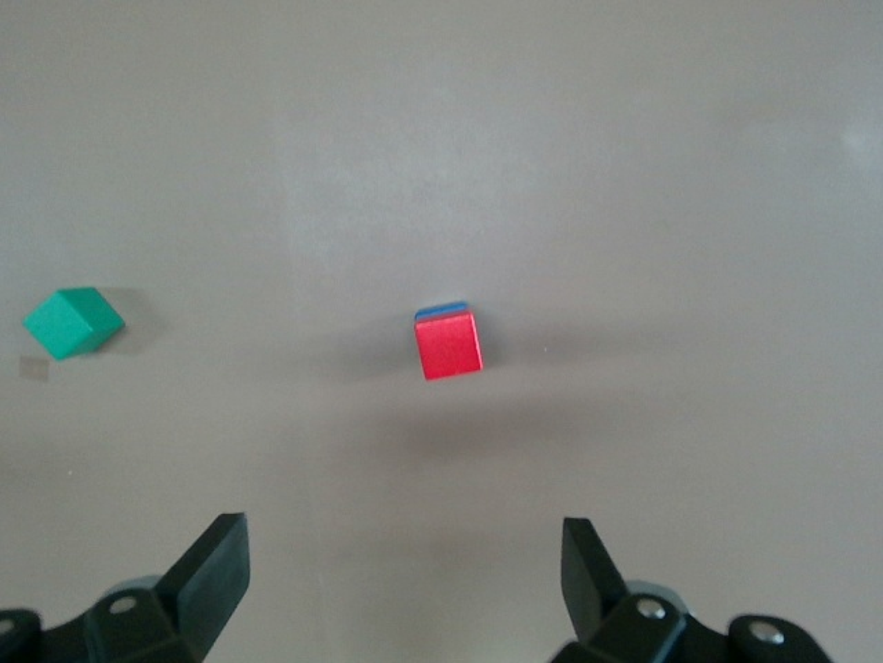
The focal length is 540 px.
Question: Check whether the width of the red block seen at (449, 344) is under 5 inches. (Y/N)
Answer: Y

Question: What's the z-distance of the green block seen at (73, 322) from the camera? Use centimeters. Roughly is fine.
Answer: Close to 49 centimeters.

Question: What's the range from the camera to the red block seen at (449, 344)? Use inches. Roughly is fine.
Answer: Around 18 inches.

